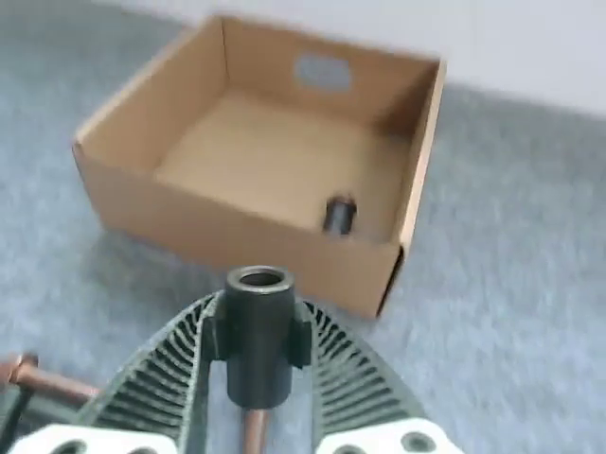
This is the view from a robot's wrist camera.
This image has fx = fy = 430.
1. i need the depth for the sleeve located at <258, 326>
0.112 m
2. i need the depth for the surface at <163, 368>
0.093 m
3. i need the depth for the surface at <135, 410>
0.081 m
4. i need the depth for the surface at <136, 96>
0.278 m
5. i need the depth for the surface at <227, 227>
0.226 m
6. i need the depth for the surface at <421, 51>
0.422 m
